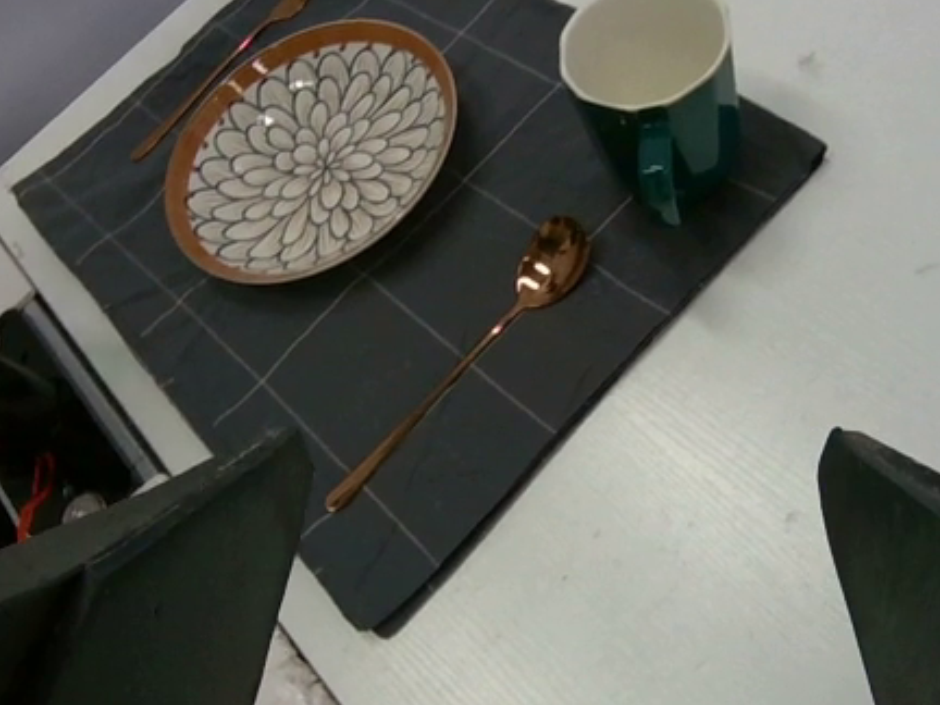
Query: Must the jaws be moved left so they line up with the mug located at (645,53)? Yes or no?
Result: no
Query: How far are the fingers' ends from the spoon located at (553,262) (cm)? Digits only.
Result: 32.9
